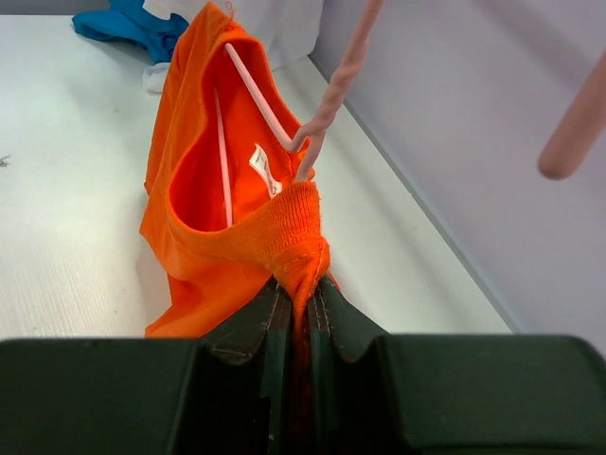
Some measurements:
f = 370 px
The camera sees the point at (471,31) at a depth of 54.5 cm.
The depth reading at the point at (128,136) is 53.1 cm.
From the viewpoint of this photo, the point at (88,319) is 39.2 cm away.
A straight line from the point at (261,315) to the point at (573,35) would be 55.7 cm long.
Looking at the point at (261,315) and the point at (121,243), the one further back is the point at (121,243).
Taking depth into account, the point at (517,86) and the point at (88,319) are 61.7 cm apart.
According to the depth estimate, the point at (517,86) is 51.6 cm from the camera.
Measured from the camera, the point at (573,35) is 45.1 cm away.
